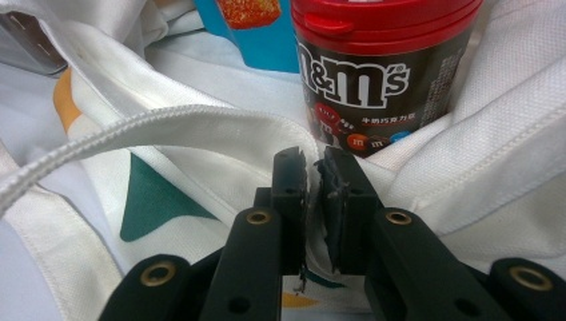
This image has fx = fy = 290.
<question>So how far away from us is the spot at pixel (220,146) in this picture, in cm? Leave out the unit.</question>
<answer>9.4</answer>
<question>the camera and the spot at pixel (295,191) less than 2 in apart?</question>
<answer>no</answer>
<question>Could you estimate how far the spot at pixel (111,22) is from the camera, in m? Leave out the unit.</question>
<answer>0.172</answer>
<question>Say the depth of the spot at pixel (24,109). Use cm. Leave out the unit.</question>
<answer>22.2</answer>
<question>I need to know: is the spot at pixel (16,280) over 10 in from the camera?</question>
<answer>no</answer>
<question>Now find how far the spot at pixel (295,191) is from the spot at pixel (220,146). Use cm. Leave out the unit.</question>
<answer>3.2</answer>
